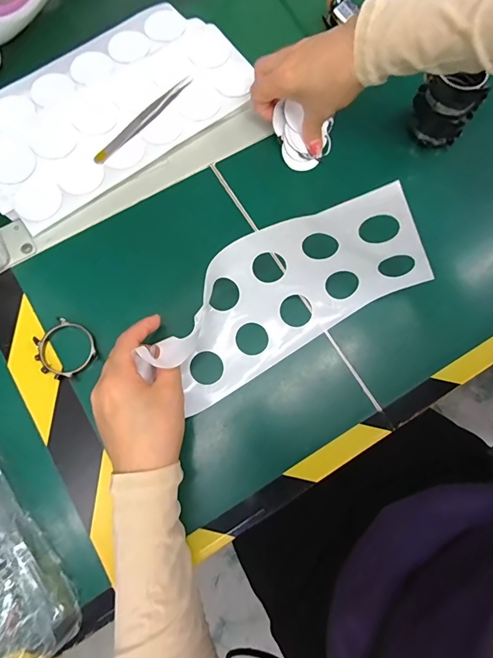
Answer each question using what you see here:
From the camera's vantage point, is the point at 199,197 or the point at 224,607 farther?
the point at 224,607

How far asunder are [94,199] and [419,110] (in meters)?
0.323

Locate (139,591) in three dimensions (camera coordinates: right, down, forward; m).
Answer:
(-0.066, 0.164, 0.245)

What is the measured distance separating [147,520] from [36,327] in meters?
0.195

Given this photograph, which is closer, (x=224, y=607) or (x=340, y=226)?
(x=340, y=226)

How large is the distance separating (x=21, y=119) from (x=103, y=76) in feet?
0.307

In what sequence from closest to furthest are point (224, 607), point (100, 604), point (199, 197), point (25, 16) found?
1. point (100, 604)
2. point (199, 197)
3. point (25, 16)
4. point (224, 607)

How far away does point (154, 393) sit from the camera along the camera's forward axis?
278 millimetres

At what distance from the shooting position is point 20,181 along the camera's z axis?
37.5cm

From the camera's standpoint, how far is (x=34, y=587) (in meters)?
0.274

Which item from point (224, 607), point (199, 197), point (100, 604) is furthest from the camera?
point (224, 607)

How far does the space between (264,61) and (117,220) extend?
199 millimetres

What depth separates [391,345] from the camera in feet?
2.245

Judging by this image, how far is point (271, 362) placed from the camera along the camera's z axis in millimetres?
340

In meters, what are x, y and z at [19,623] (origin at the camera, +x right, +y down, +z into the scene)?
(-0.157, 0.203, 0.272)

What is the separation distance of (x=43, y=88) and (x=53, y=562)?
1.433 feet

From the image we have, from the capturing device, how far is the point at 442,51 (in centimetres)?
26.3

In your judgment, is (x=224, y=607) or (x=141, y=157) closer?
(x=141, y=157)

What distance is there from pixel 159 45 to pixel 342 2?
8.07 inches

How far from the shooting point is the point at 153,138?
38.7cm

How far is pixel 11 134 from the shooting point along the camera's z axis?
38.7 cm

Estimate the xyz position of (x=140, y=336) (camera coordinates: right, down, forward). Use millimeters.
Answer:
(-82, 5, 305)

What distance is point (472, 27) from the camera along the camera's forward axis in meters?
0.244
